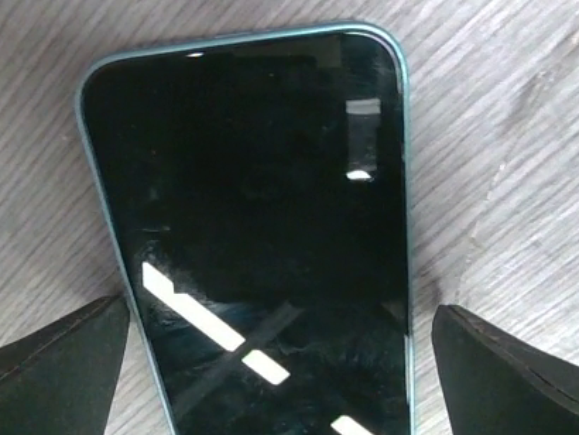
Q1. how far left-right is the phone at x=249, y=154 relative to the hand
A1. Left 0.6 cm.

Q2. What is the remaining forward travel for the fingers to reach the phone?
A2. 1.5 cm.

